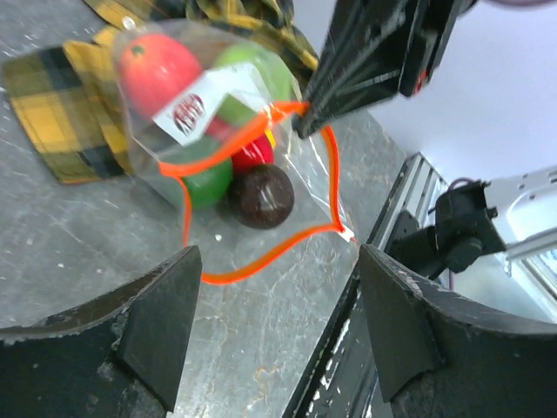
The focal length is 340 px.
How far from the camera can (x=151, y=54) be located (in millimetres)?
296

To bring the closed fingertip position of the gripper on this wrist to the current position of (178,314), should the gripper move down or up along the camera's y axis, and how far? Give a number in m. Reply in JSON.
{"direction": "down", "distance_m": 0.018}

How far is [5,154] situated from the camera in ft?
0.87

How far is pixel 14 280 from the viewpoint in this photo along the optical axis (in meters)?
0.23

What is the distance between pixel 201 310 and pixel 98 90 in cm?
21.6

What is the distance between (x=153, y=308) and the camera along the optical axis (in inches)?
3.77

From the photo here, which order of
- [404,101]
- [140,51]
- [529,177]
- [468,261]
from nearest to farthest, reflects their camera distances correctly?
[140,51] → [529,177] → [468,261] → [404,101]

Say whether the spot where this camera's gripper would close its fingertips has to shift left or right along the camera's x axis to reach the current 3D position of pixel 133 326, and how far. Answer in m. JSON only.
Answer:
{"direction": "left", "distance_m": 0.035}

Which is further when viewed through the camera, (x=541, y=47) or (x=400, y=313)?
(x=541, y=47)

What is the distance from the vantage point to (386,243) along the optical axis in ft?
1.65

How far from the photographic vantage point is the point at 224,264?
332mm

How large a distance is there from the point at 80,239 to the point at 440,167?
0.68m

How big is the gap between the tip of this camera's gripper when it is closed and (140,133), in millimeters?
145

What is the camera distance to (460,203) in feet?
1.33

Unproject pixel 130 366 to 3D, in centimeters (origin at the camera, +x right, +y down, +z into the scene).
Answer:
(-3.7, 3.8, 8.1)

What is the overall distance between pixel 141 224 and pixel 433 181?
1.958ft

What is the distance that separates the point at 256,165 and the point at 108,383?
27.5 cm

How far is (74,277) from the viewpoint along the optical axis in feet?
0.83

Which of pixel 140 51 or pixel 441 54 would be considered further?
pixel 140 51

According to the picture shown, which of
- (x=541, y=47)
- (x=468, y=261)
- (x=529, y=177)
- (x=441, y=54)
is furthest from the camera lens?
(x=541, y=47)

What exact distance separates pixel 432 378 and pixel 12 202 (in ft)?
0.98

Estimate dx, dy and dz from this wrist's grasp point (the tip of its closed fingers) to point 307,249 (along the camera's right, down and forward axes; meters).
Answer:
(0.031, 0.030, 0.257)

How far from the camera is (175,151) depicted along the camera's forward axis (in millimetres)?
217

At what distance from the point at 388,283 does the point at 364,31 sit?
0.518 feet

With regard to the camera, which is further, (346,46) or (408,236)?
(408,236)

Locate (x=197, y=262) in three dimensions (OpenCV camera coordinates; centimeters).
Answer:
(-3.7, 2.3, 14.5)

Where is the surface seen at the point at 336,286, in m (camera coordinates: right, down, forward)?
(0.063, 0.093, 0.405)
